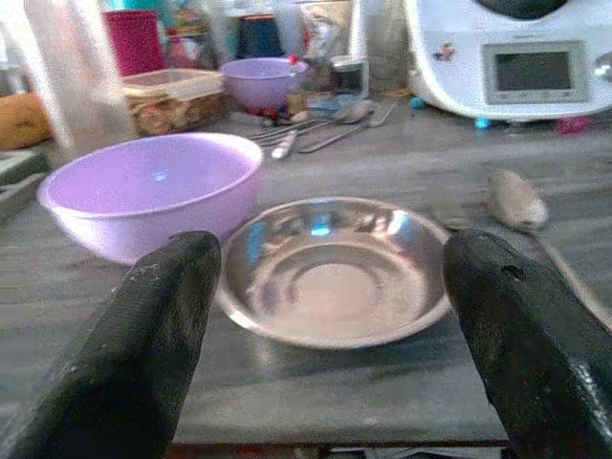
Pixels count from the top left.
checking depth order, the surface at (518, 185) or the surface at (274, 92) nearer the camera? surface at (518, 185)
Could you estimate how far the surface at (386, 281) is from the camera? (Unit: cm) 23.6
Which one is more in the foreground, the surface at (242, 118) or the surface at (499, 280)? surface at (499, 280)
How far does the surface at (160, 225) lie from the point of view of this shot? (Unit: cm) 21.4
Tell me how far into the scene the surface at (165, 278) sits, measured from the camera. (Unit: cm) 7.1
